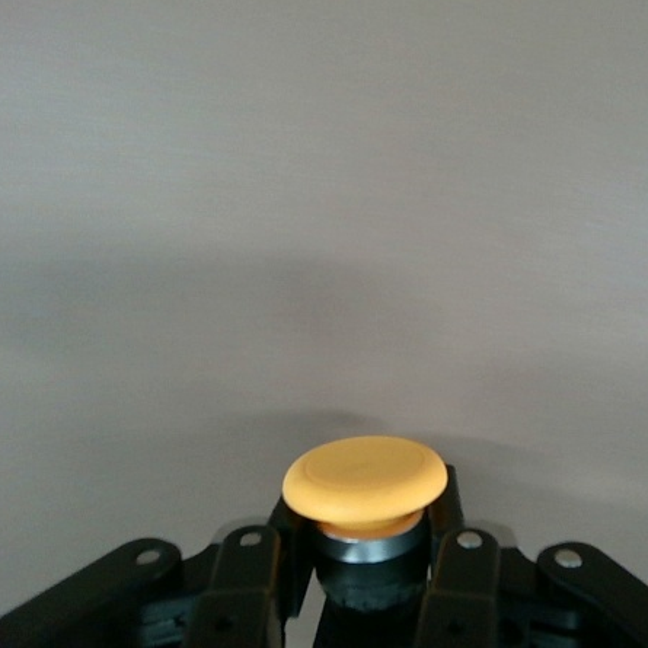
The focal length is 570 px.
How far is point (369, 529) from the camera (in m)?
0.125
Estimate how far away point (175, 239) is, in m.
0.182
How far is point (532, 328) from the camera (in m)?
0.176
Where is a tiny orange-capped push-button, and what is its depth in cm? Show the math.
Position in the image: (364, 488)
Edge pixels: (283, 487), (443, 487)
Size in pixels = 443 - 283 = 160 px
True size ~ 3.6 cm
Distance from the camera = focal length * true size / size in pixels = 570 * 3.6 / 160 = 12.8 cm
